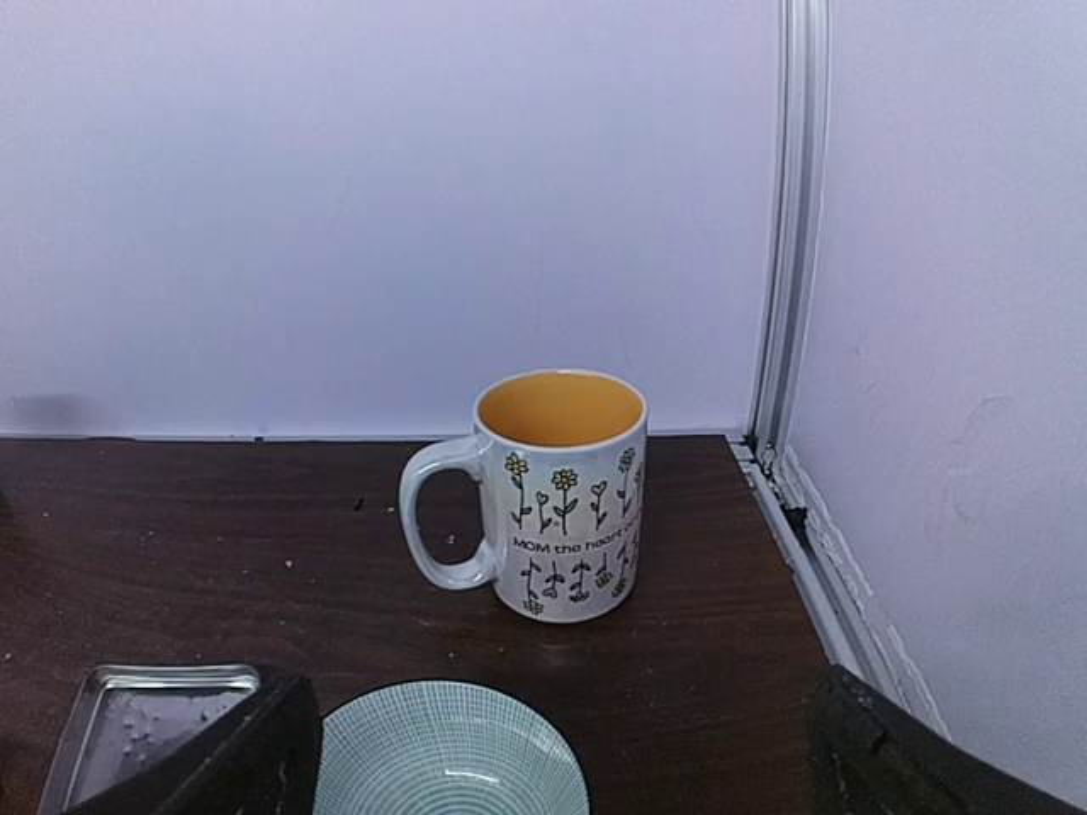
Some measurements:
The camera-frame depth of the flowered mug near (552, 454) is 24.9 cm.
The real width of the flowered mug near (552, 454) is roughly 11.8 cm.
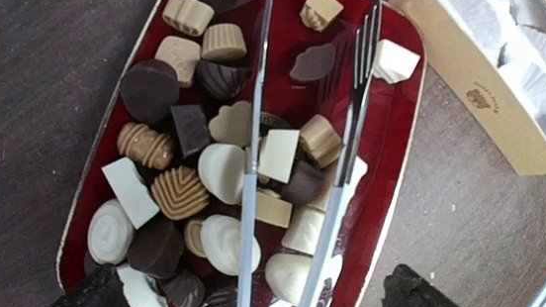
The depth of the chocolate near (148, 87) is 16.3 cm.
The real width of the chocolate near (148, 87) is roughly 2.9 cm.
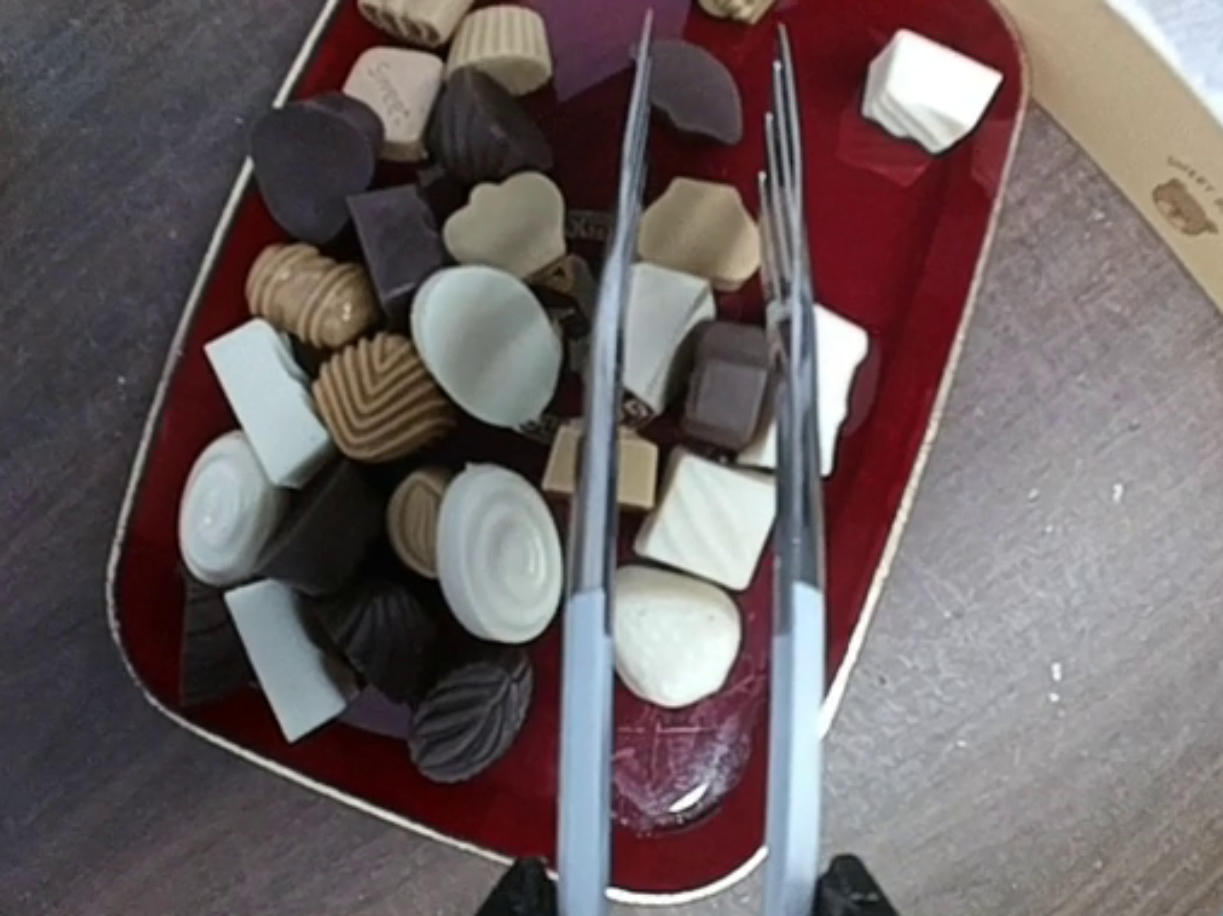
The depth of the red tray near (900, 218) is 19.1 cm.
